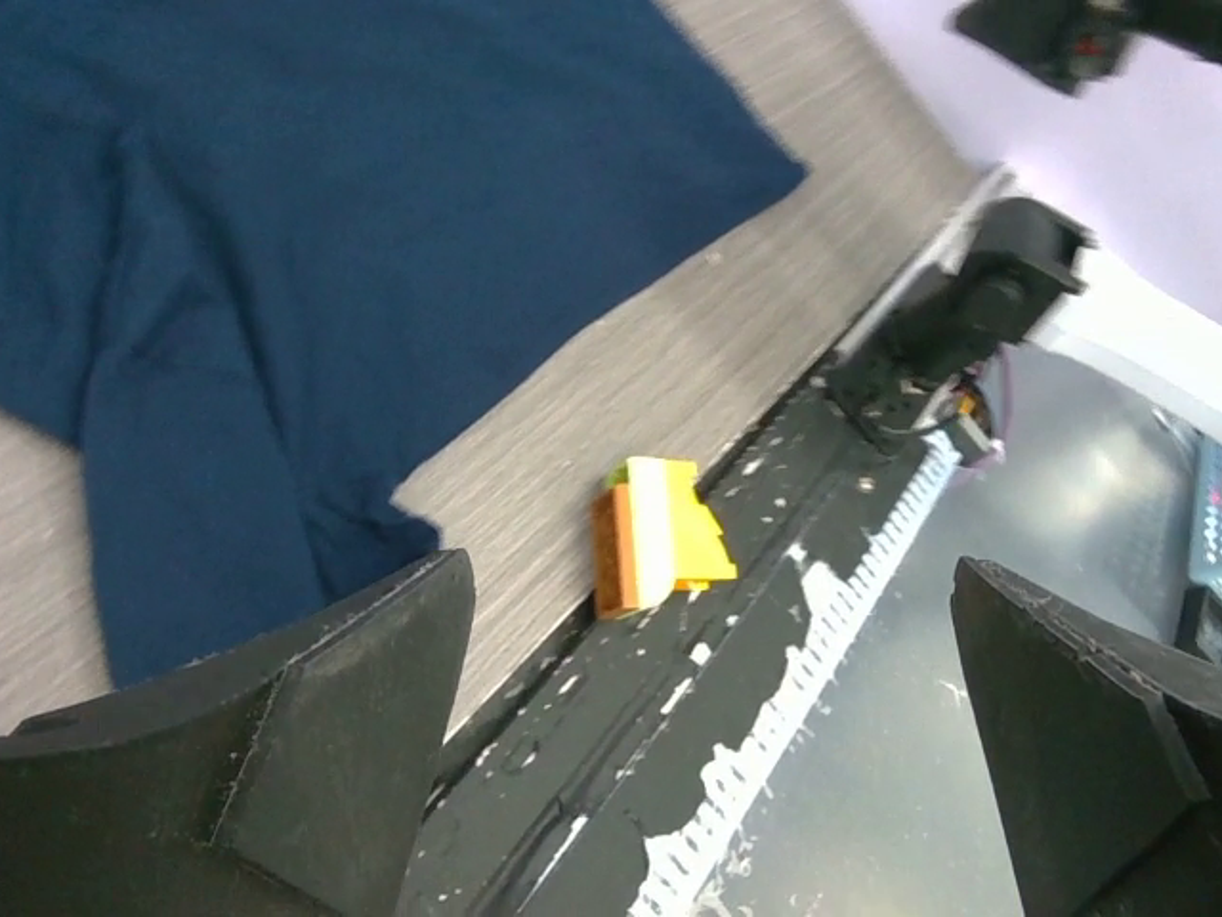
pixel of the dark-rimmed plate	not in view
